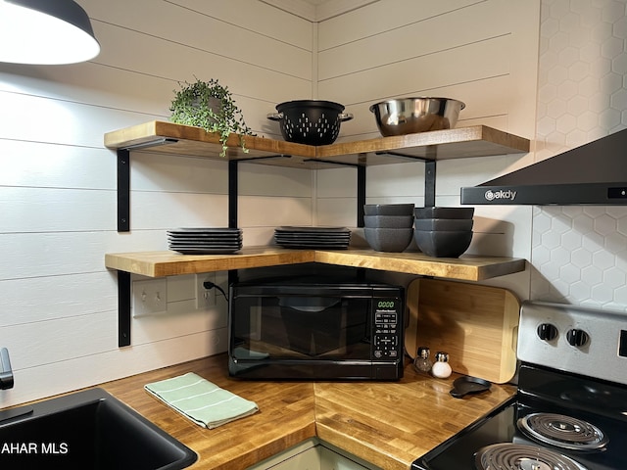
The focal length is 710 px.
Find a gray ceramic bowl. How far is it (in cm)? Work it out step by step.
Position in the image: (443, 242)
Edges: (415, 242), (469, 243)
Size in pixels = √((469 - 415)² + (243 - 242)²) = 54 px
True size ≈ 14.5 cm
Distance from the camera = focal length · true size / size in pixels = 710 · 14.5 / 54 = 190.6 cm
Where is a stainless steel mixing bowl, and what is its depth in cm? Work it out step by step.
Position in the image: (415, 115)
Edges: (375, 117), (464, 107)
Size in pixels = √((464 - 375)² + (117 - 107)²) = 90 px
True size ≈ 24.5 cm
Distance from the camera = focal length · true size / size in pixels = 710 · 24.5 / 90 = 193.3 cm
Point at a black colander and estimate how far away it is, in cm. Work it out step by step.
Position in the image: (310, 120)
Edges: (267, 117), (351, 118)
Size in pixels = √((351 - 267)² + (118 - 117)²) = 84 px
True size ≈ 25.0 cm
Distance from the camera = focal length · true size / size in pixels = 710 · 25.0 / 84 = 211.3 cm
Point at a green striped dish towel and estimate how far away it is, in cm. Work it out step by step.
Position in the image: (201, 399)
Edges: (145, 385), (255, 412)
Size in pixels = √((255 - 145)² + (412 - 385)²) = 113 px
True size ≈ 29.7 cm
Distance from the camera = focal length · true size / size in pixels = 710 · 29.7 / 113 = 186.6 cm
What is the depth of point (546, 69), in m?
1.94
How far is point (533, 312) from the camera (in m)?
1.92
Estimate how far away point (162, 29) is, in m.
2.07
